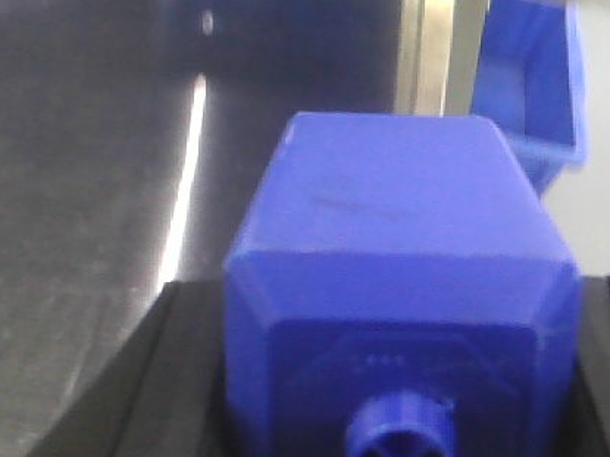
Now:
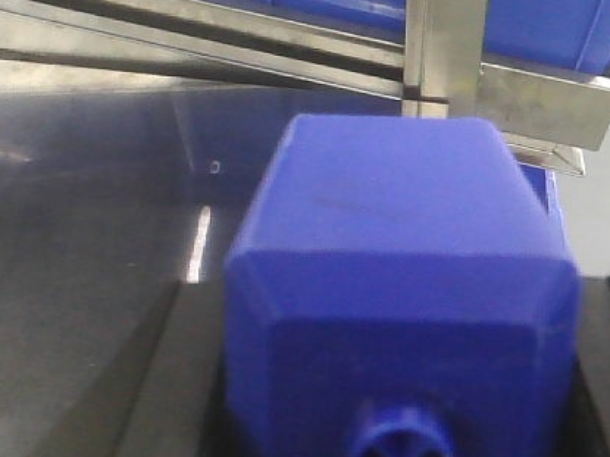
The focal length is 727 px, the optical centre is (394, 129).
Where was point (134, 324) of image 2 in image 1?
[83, 226]
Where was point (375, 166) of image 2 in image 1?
moved
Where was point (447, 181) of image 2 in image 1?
moved
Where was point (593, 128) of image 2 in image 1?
out of view
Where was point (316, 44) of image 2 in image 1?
out of view
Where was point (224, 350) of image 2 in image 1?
on the gripper
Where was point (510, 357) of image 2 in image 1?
on the gripper
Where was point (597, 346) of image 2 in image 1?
on the gripper
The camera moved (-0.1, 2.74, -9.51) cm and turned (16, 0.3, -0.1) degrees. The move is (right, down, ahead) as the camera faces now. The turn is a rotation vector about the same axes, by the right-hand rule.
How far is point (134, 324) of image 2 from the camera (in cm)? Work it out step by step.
Match in image 1: (83, 226)
Lens distortion: small
Without the rotation = (83, 226) rotated by (-16, -0.3, 0.1) degrees = (52, 447)
Disparity in y = 447 - 324 = 123 px
Pixels from centre = 447 - 129 = 318 px
Depth = (focal length × move down - pixels from centre × move ahead) / disparity = (727 × 2.74 - 318 × (-9.51)) / 123 = (1991.98 - (-3024.18)) / 123 = 5016.16 / 123 = 40.8 cm
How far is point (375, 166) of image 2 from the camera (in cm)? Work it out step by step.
Match in image 1: it moved, so can't triangulate
Depth ≈ 10.2 cm
